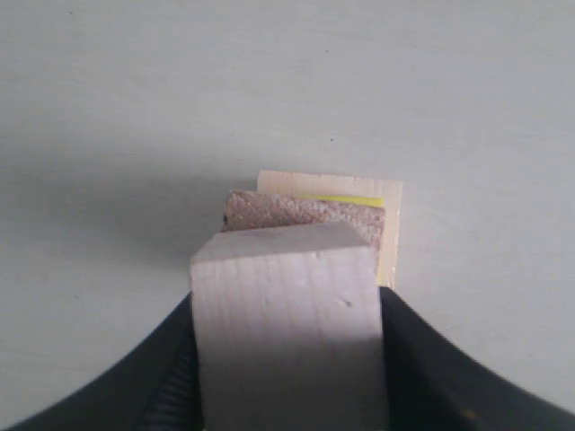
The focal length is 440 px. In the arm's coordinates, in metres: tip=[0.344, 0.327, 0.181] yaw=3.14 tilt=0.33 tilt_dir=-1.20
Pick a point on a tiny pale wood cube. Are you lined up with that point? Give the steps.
Tiny pale wood cube: pixel (286, 309)
Going straight down, the gripper lands at: (291, 323)
Gap right in the picture: about 0.001 m
Gap up in the picture: about 0.013 m
Picture right, in the arm's axes = (cos(yaw), sin(yaw)) = (cos(3.14), sin(3.14)) = (-1.000, 0.002)
Picture up, in the arm's axes = (-sin(yaw), cos(yaw)) = (-0.002, -1.000)
Move = gap right * picture right + gap up * picture up = 0.001 * (-1.000, 0.002) + 0.013 * (-0.002, -1.000) = (-0.001, -0.013) m
New position = tip + move = (0.344, 0.327) + (-0.001, -0.013) = (0.343, 0.314) m
Length of the move = sqrt((-0.001)^2 + (-0.013)^2) = 0.013 m
Lined up (within 0.02 m)? 0.013 < 0.02, so yes
